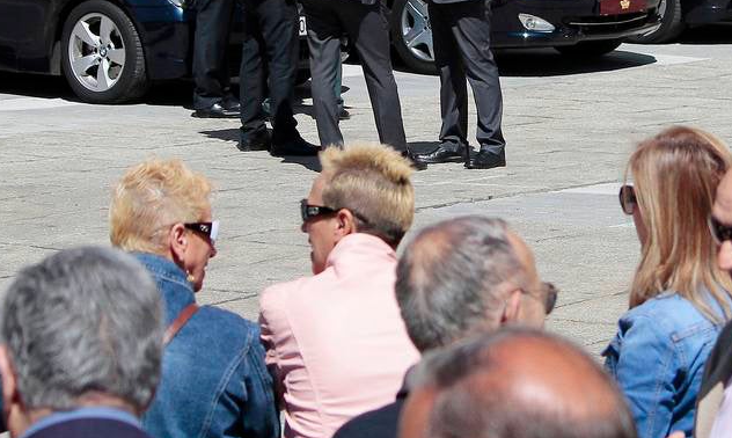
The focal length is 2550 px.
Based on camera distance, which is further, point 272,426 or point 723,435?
point 272,426

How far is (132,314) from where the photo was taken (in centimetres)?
334

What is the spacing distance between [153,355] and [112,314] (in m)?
0.08

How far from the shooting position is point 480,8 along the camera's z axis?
13.3 m

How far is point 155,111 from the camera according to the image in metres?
15.5

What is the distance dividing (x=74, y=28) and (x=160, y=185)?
10702 mm

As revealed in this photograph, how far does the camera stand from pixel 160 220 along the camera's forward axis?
17.0 ft

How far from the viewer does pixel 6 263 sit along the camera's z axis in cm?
1051

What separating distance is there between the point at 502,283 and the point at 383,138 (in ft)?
30.0

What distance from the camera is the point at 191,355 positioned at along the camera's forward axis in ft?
15.8

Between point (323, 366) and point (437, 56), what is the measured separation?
28.3ft

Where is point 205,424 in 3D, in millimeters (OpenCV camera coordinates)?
(-298, 384, 4802)

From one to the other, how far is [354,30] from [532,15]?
4.23 metres

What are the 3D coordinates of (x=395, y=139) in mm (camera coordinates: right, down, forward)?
(149, -400, 12876)

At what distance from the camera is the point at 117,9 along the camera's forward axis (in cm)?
1553

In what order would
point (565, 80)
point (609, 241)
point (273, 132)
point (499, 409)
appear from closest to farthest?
point (499, 409) → point (609, 241) → point (273, 132) → point (565, 80)

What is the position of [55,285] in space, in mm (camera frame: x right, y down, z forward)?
(-404, 86, 3357)

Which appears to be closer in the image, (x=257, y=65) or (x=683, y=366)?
(x=683, y=366)

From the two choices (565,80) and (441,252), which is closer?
(441,252)

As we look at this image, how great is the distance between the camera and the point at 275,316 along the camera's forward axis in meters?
5.01

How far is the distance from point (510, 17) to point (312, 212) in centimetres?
1172

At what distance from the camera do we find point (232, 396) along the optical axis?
4.81 meters

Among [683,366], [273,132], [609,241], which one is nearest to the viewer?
[683,366]
